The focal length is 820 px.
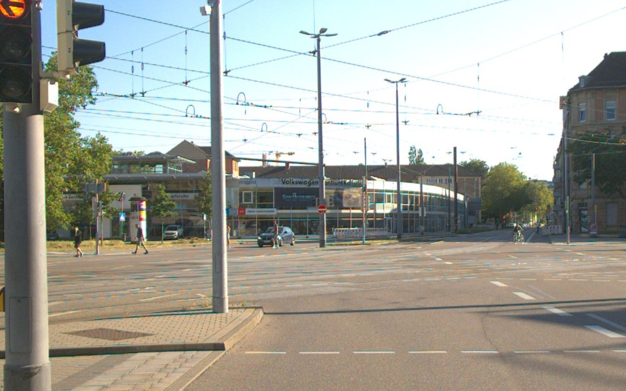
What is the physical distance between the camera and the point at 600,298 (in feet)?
57.8

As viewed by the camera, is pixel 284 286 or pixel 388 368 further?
pixel 284 286

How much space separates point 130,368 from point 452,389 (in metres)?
3.53

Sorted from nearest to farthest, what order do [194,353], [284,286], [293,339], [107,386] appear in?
[107,386] < [194,353] < [293,339] < [284,286]

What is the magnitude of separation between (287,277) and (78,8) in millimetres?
19168

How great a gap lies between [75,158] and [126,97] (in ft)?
170

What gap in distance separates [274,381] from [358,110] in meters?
21.1

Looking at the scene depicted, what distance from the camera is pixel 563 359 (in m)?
9.73

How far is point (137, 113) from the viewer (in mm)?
29314

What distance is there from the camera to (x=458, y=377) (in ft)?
28.0

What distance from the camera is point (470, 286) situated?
20.3 meters

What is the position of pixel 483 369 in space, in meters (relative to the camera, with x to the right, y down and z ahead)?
(1.91, 1.86, 9.04)

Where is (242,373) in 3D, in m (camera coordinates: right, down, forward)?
(-0.74, 1.80, 8.67)

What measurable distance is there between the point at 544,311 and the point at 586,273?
10389 millimetres

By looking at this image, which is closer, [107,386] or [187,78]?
[107,386]

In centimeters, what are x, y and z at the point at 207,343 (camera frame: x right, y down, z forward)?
(-130, 174, 1017)

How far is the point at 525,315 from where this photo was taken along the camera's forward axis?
48.0 ft

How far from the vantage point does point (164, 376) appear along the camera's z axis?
8.39 metres

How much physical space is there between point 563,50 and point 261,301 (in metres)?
16.9

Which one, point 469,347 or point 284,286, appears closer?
point 469,347

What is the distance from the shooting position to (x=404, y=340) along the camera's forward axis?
11.4m

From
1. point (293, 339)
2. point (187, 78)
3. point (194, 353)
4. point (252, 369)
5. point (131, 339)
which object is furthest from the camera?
point (187, 78)

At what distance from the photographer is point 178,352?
9959mm
